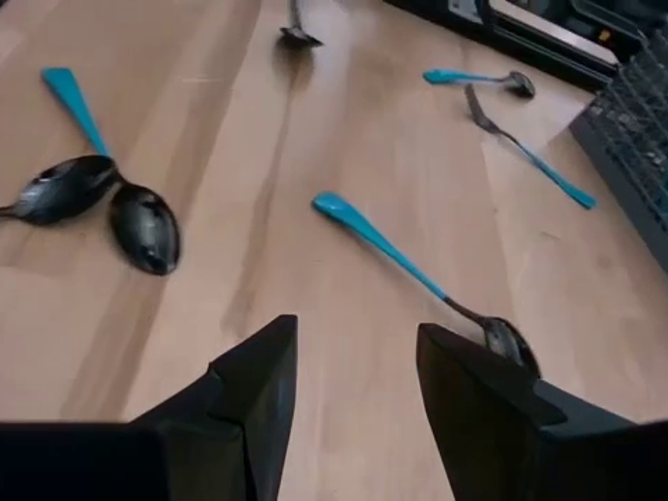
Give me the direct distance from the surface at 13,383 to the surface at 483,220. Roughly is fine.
330 mm.
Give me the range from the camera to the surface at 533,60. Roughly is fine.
594 mm.
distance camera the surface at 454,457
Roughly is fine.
84 mm.
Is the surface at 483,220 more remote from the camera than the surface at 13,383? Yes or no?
Yes.
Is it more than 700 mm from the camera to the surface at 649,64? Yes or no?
No.
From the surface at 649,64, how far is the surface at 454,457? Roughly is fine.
523 mm.
